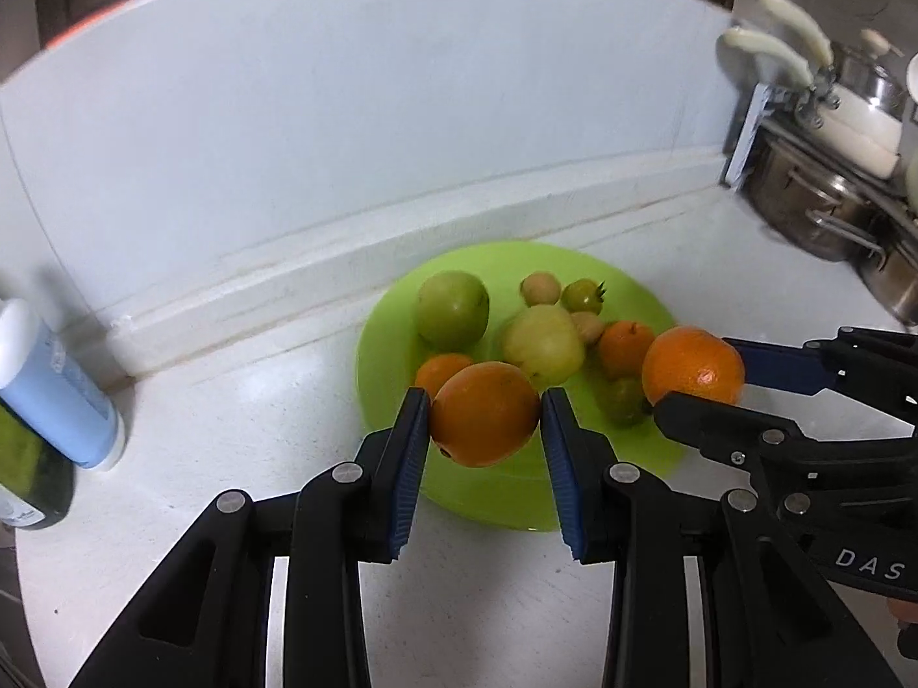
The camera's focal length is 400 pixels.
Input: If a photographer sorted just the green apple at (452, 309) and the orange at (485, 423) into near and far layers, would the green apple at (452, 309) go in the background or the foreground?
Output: the background
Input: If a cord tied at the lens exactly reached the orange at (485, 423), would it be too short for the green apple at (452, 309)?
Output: yes
